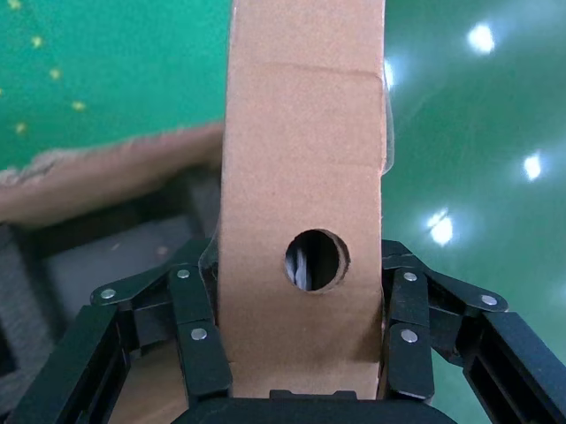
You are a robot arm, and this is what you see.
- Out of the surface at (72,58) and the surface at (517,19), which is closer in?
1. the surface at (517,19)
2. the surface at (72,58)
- 2. the surface at (72,58)
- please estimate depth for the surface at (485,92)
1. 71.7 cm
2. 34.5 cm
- 1. 71.7 cm
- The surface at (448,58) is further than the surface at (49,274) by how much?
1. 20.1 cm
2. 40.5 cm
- 1. 20.1 cm
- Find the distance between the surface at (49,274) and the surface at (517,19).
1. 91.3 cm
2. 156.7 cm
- 1. 91.3 cm
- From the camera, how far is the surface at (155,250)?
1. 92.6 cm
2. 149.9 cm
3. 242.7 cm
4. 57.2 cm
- 4. 57.2 cm
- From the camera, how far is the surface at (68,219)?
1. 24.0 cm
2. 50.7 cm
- 2. 50.7 cm
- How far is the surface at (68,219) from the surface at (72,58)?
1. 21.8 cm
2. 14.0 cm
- 1. 21.8 cm
